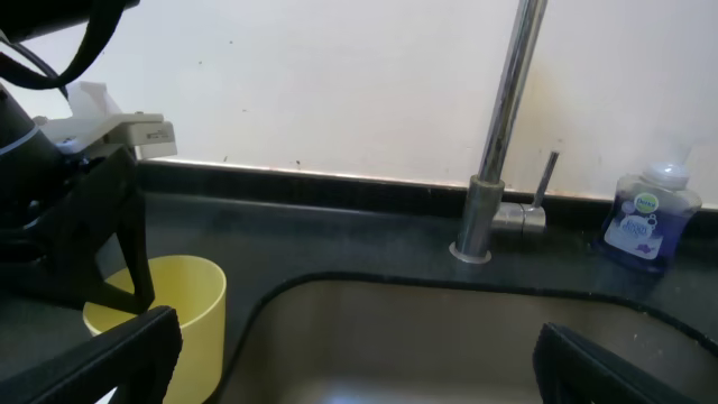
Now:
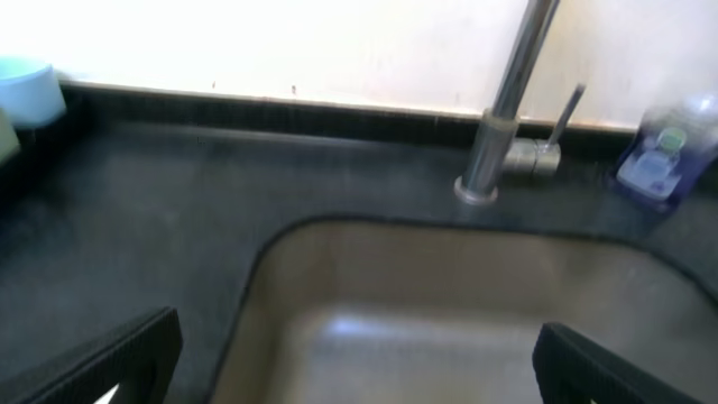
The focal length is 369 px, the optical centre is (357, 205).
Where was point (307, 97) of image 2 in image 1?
[310, 170]
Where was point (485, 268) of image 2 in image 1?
[484, 330]
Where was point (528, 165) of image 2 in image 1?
[518, 223]
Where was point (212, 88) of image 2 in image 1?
[224, 161]
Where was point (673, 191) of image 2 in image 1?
[659, 253]
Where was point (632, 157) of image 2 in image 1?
[614, 223]
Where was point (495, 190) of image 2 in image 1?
[488, 253]
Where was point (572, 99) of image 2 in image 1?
[550, 160]
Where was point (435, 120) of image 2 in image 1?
[428, 191]
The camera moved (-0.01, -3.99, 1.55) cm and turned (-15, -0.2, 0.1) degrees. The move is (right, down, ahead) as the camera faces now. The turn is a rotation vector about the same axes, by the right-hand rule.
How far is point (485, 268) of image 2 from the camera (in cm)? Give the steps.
Same point in image 1: (484, 330)
Lens distortion: small
With the camera's turn undone = (484, 330) rotated by (15, 0.2, -0.1) degrees = (479, 229)
Parallax in y = 229 - 268 = -39 px
Pixels from centre = 229 - 205 = 24 px
Depth = (focal length · move down - pixels from centre · move ahead) / parallax = (369 · (-3.99) - 24 · 1.55) / (-39) = (-1472.31 - 37.2) / (-39) = -1509.51 / (-39) = 38.7 cm
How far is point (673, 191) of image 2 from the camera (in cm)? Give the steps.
Same point in image 1: (659, 253)
Lens distortion: small
With the camera's turn undone = (659, 253) rotated by (15, 0.2, -0.1) degrees = (661, 155)
Parallax in y = 155 - 191 = -36 px
Pixels from centre = 155 - 205 = -50 px
Depth = (focal length · move down - pixels from centre · move ahead) / parallax = (369 · (-3.99) - (-50) · 1.55) / (-36) = (-1472.31 - (-77.5)) / (-36) = -1394.81 / (-36) = 38.7 cm
